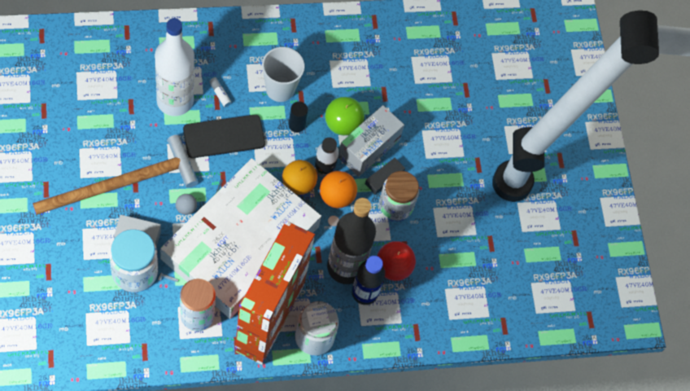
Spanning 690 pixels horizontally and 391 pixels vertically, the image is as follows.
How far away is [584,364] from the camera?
12.132 feet

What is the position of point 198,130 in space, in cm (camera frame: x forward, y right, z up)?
(296.4, -30.1, 13.3)

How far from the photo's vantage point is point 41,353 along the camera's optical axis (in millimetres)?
2748

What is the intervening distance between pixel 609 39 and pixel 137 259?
6.189 feet

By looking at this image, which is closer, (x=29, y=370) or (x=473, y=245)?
(x=29, y=370)

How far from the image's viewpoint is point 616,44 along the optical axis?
97.37 inches

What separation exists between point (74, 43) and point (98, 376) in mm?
728

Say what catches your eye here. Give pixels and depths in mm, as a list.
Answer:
- ball [185,204]: 2859 mm
- jar [399,195]: 2852 mm

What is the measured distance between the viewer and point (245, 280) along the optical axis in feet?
9.15

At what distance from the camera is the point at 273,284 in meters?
2.57

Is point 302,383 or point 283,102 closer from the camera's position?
point 283,102

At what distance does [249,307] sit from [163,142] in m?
0.55

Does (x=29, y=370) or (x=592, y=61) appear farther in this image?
(x=592, y=61)

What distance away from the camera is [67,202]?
2.86 meters

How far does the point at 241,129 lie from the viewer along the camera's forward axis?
2.98 m

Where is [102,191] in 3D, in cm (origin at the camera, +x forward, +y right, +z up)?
(287.7, -48.4, 0.7)

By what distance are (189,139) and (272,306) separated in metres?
0.54

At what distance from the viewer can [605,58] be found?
2.51 metres
